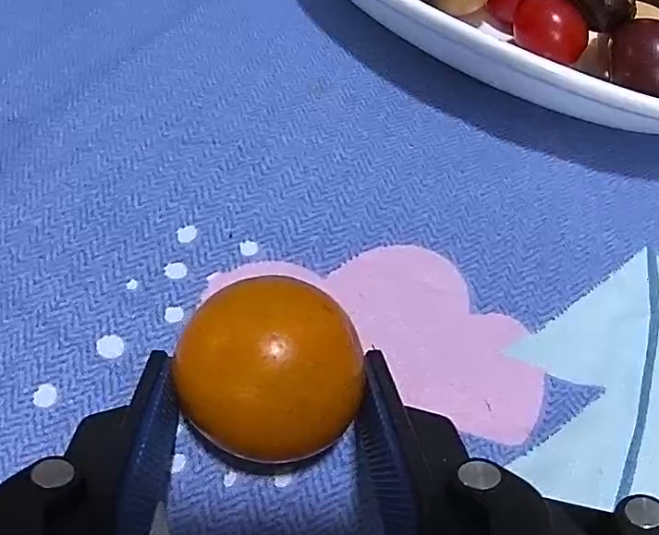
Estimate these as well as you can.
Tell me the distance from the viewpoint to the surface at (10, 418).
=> That's 11.6 cm.
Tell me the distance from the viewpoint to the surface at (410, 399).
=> That's 13.4 cm.
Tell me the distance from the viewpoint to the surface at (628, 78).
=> That's 17.9 cm.
